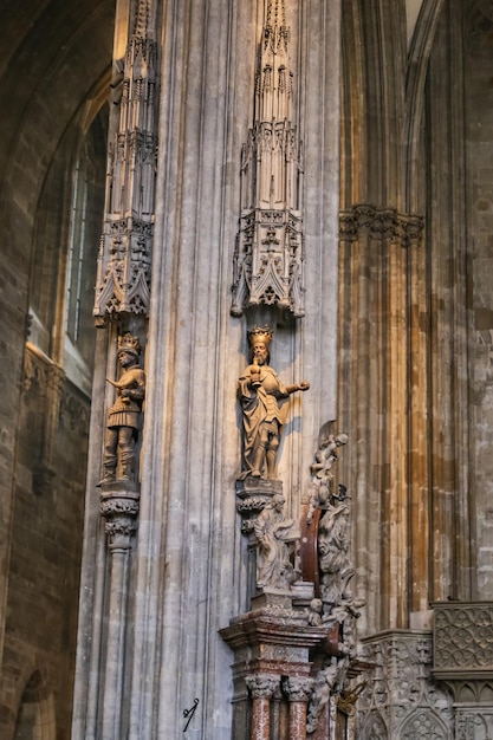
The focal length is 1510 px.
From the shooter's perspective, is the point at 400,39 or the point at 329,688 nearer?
the point at 329,688

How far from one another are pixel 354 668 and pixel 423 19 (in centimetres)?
1231

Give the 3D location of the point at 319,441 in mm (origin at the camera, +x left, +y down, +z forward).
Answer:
(-615, 600, 12711)

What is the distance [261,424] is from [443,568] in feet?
29.7

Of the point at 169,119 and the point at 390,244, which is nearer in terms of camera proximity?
the point at 169,119

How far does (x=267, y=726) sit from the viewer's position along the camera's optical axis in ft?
37.2

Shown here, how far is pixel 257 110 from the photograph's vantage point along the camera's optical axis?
43.5ft

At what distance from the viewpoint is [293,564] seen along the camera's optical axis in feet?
39.5

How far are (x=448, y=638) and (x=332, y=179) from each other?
7.68m

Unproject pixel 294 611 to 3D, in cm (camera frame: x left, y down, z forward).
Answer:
(-37, 185, 1157)

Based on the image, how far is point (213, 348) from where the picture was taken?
41.4 feet

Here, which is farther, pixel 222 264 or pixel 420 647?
pixel 420 647

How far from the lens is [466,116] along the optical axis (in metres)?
23.1

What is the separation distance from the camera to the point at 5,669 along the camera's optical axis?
22.4 metres

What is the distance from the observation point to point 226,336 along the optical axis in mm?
12711

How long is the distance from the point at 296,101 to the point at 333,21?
3.47ft

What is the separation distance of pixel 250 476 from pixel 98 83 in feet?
44.7

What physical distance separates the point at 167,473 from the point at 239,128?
3168 mm

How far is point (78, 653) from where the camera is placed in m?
12.5

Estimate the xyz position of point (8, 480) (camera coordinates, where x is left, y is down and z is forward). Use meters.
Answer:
(3.42, 1.59, 21.77)

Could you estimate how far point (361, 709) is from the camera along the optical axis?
19328 millimetres
